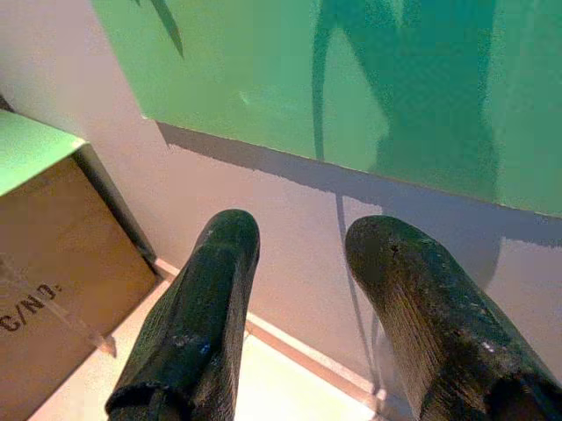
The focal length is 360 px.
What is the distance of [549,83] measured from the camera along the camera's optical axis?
18.2 centimetres

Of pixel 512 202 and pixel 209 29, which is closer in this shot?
pixel 512 202

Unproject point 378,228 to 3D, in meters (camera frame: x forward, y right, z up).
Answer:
(0.087, 0.024, -0.005)

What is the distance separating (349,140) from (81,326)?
892 mm

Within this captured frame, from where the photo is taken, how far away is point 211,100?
360mm

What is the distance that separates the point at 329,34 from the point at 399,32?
48 mm

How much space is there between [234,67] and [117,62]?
22.1 cm

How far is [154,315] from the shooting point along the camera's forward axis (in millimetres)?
64

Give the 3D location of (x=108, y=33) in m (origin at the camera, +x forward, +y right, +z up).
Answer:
(0.396, -0.192, 0.196)

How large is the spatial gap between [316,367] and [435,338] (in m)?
0.769

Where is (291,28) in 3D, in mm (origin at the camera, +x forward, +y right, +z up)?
(251, 8, 128)

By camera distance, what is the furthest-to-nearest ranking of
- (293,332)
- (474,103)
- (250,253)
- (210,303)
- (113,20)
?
(293,332)
(113,20)
(474,103)
(250,253)
(210,303)

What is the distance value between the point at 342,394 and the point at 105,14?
30.54 inches

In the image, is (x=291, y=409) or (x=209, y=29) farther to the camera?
(x=291, y=409)

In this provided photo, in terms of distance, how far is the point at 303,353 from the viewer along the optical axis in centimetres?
75.0

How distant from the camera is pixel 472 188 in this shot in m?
0.246

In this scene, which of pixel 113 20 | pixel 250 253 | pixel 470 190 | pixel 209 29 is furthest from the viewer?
pixel 113 20

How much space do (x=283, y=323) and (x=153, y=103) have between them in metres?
0.505

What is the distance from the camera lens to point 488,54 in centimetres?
19.0

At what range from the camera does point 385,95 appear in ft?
0.791

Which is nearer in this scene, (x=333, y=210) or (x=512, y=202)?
(x=512, y=202)

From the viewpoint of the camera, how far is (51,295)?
80.5cm

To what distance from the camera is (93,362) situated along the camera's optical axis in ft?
2.997
